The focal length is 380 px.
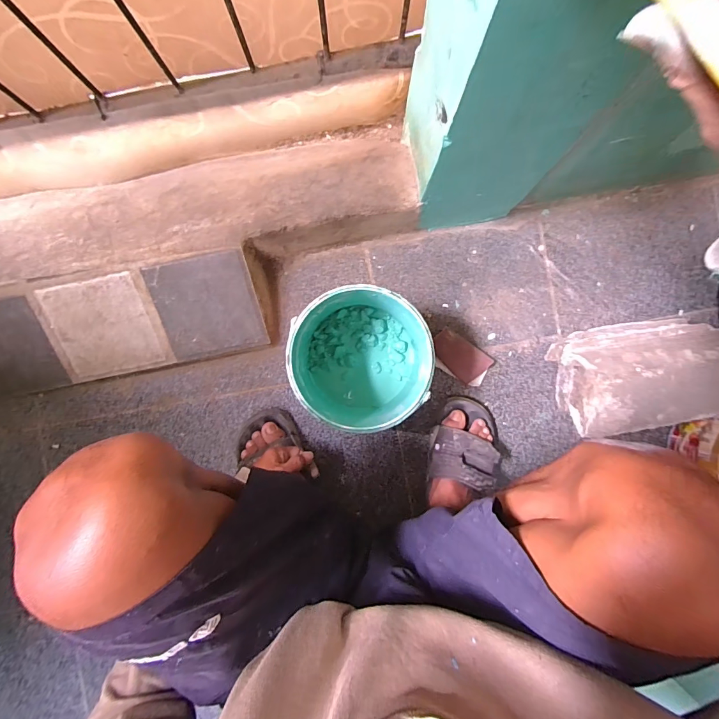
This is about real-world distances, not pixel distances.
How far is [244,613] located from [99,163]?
65.2 cm

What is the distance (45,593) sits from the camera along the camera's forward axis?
0.20 m

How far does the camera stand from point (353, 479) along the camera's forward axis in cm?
65.1

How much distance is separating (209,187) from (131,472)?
47.3 cm

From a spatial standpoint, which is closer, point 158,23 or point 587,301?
point 158,23

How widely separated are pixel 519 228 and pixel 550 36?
40.7cm

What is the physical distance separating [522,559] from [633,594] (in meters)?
0.08

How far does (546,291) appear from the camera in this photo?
65.1 centimetres

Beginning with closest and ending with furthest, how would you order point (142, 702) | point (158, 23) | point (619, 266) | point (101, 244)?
point (142, 702)
point (158, 23)
point (101, 244)
point (619, 266)

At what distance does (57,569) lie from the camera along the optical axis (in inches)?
7.80

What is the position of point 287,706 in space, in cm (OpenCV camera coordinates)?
(-5.0, 24.1, 26.1)

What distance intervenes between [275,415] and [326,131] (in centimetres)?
49.3

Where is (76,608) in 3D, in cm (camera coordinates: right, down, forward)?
(-15.2, 13.3, 20.2)

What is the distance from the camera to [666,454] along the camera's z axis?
241 millimetres

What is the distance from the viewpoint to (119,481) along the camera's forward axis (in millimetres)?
215

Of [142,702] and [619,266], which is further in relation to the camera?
[619,266]

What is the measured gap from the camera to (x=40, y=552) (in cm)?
20.6

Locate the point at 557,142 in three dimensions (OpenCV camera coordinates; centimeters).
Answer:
(23.4, -25.6, 44.5)

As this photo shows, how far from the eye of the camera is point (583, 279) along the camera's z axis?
2.137ft

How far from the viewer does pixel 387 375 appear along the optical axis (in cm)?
64.0

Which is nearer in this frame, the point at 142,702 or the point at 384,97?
the point at 142,702

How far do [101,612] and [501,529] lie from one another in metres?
0.27

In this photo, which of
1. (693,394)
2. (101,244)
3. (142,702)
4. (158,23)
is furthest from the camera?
(101,244)
